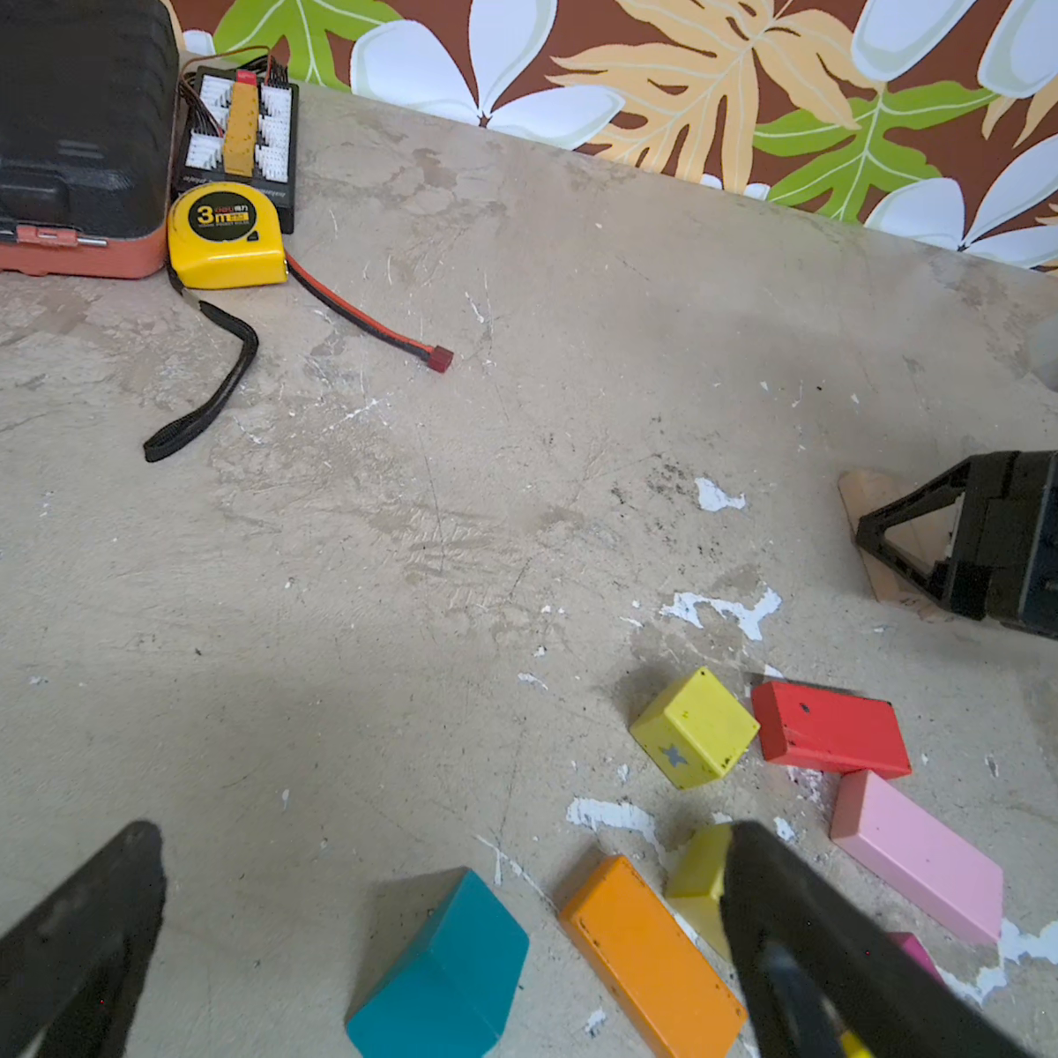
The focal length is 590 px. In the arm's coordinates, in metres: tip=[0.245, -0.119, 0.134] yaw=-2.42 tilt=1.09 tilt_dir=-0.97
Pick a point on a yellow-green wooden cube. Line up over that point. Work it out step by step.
Yellow-green wooden cube: pixel (697, 729)
Going straight down, the gripper lands at: (351, 917)
Offset right in the picture ~ 0.122 m
Offset up in the picture ~ 0.055 m
Picture right, in the arm's axes = (cos(yaw), sin(yaw)) = (cos(-2.42), sin(-2.42)) = (-0.751, -0.661)
Picture up, in the arm's axes = (-sin(yaw), cos(yaw)) = (0.661, -0.751)
Move = offset right * picture right + offset up * picture up = 0.122 * (-0.751, -0.661) + 0.055 * (0.661, -0.751) = (-0.055, -0.122) m
Goal = tip + move = (0.245, -0.119) + (-0.055, -0.122) = (0.190, -0.241) m
Length of the move = sqrt((-0.055)**2 + (-0.122)**2) = 0.134 m
Lined up already (within 0.02 m)? 0.134 >= 0.02, so no
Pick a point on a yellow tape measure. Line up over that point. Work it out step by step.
Yellow tape measure: pixel (221, 226)
Going straight down, the gripper lands at: (351, 917)
Offset right in the picture ~ -0.094 m
Offset up in the picture ~ 0.287 m
Picture right, in the arm's axes = (cos(yaw), sin(yaw)) = (cos(-2.42), sin(-2.42)) = (-0.751, -0.661)
Picture up, in the arm's axes = (-sin(yaw), cos(yaw)) = (0.661, -0.751)
Move = offset right * picture right + offset up * picture up = -0.094 * (-0.751, -0.661) + 0.287 * (0.661, -0.751) = (0.260, -0.153) m
Goal = tip + move = (0.245, -0.119) + (0.260, -0.153) = (0.505, -0.272) m
Length of the move = sqrt(0.260**2 + (-0.153)**2) = 0.302 m
Lined up already (within 0.02 m)? 0.302 >= 0.02, so no
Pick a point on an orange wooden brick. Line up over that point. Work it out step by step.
Orange wooden brick: pixel (686, 1011)
Going straight down, the gripper lands at: (351, 917)
Offset right in the picture ~ 0.106 m
Offset up in the picture ~ -0.024 m
Picture right, in the arm's axes = (cos(yaw), sin(yaw)) = (cos(-2.42), sin(-2.42)) = (-0.751, -0.661)
Picture up, in the arm's axes = (-sin(yaw), cos(yaw)) = (0.661, -0.751)
Move = offset right * picture right + offset up * picture up = 0.106 * (-0.751, -0.661) + (-0.024) * (0.661, -0.751) = (-0.095, -0.052) m
Goal = tip + move = (0.245, -0.119) + (-0.095, -0.052) = (0.150, -0.171) m
Length of the move = sqrt((-0.095)**2 + (-0.052)**2) = 0.108 m
Lined up already (within 0.02 m)? 0.108 >= 0.02, so no
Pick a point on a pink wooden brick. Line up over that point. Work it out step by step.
Pink wooden brick: pixel (891, 835)
Going straight down, the gripper lands at: (351, 917)
Offset right in the picture ~ 0.210 m
Offset up in the picture ~ 0.025 m
Picture right, in the arm's axes = (cos(yaw), sin(yaw)) = (cos(-2.42), sin(-2.42)) = (-0.751, -0.661)
Picture up, in the arm's axes = (-sin(yaw), cos(yaw)) = (0.661, -0.751)
Move = offset right * picture right + offset up * picture up = 0.210 * (-0.751, -0.661) + 0.025 * (0.661, -0.751) = (-0.141, -0.158) m
Goal = tip + move = (0.245, -0.119) + (-0.141, -0.158) = (0.104, -0.277) m
Length of the move = sqrt((-0.141)**2 + (-0.158)**2) = 0.212 m
Lined up already (within 0.02 m)? 0.212 >= 0.02, so no
